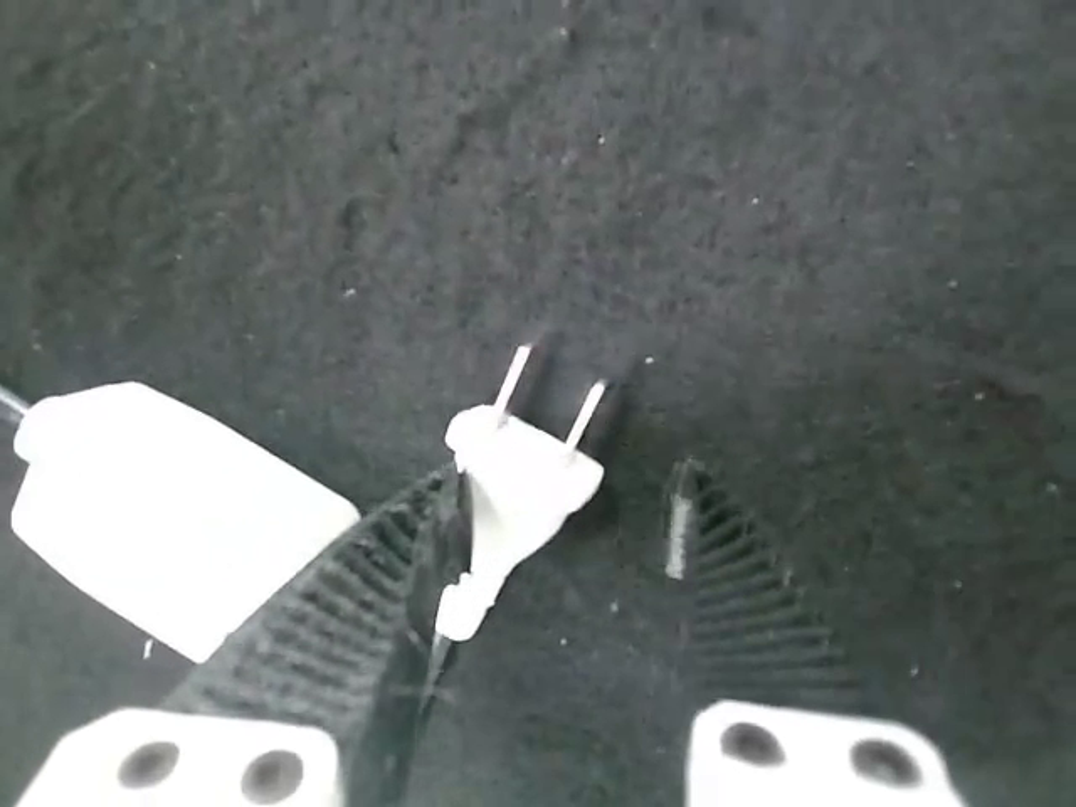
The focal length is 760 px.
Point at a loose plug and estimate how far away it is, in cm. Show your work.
Position in the image: (520, 474)
Endpoints: (446, 443), (552, 536)
Size in pixels = sqrt((552 - 446)^2 + (536 - 443)^2) = 141 px
True size: about 2.3 cm
Distance = focal length * true size / size in pixels = 760 * 2.3 / 141 = 12.4 cm
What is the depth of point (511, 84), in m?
0.114
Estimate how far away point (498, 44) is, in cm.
11.3
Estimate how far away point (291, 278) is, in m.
0.124
